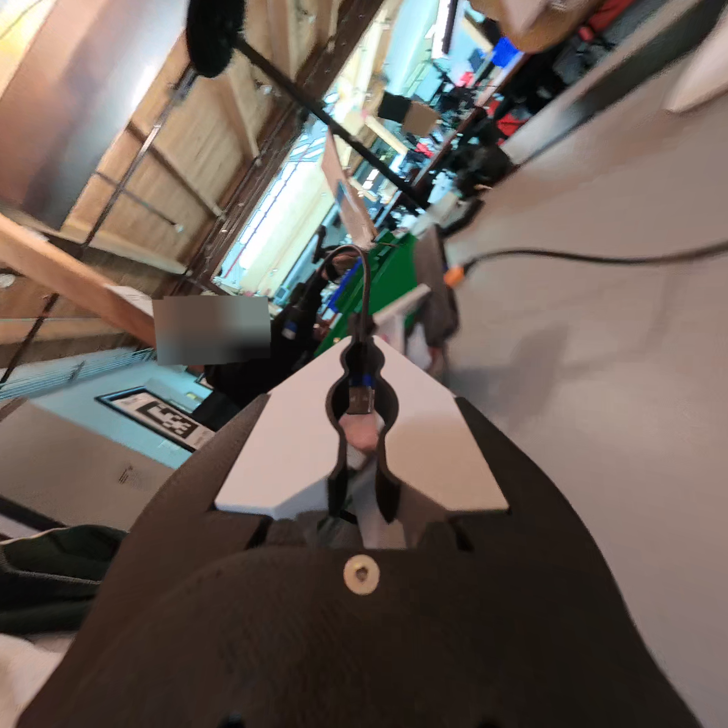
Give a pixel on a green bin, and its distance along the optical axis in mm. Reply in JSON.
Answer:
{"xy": [390, 275], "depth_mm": 530}

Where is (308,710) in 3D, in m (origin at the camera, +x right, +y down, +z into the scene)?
(-0.007, 0.043, 0.038)

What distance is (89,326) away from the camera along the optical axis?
13.766 feet

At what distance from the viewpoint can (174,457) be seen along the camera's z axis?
3.942 metres

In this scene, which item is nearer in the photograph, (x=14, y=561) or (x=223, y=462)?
(x=223, y=462)

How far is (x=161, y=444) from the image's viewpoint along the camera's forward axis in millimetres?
4021

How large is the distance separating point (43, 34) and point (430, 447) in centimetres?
299.8

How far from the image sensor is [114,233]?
3.850 m

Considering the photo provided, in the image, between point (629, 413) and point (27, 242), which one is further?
point (27, 242)

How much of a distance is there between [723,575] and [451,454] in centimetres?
11.9

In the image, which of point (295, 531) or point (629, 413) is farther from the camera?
point (629, 413)

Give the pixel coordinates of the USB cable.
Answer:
(366, 297)

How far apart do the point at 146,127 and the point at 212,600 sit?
454.2 centimetres

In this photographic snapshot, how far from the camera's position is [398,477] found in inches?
2.76

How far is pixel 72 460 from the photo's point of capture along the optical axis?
137.63 inches

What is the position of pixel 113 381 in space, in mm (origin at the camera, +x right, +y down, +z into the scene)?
(-3708, 256, 4529)

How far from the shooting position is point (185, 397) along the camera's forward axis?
16.161 ft

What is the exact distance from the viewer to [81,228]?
3082mm

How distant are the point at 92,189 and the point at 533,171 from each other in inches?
174.68
